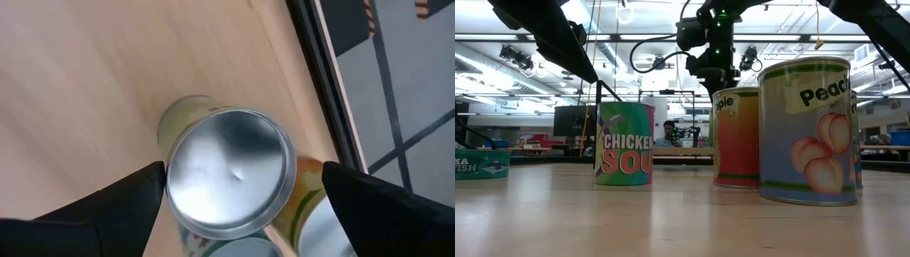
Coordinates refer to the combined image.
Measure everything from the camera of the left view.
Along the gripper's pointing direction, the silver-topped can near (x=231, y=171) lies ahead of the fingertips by 8 millimetres.
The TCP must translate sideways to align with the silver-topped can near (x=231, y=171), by 8 millimetres left.
